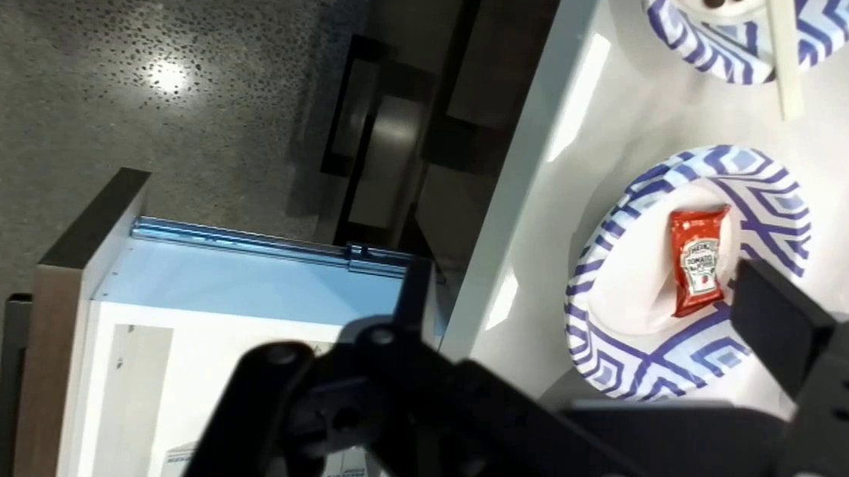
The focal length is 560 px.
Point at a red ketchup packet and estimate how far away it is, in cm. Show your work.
Location: (694, 224)
Edges: (699, 211), (699, 309)
Size in the image = 309 - 211 = 98 px
Actual size ~ 5.9 cm
Distance = focal length * actual size / size in the image = 560 * 5.9 / 98 = 33.7 cm
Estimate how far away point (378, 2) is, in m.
0.83
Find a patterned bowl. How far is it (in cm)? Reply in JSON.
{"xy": [643, 365], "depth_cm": 31.9}
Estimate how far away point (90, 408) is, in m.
0.32
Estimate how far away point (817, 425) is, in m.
0.08
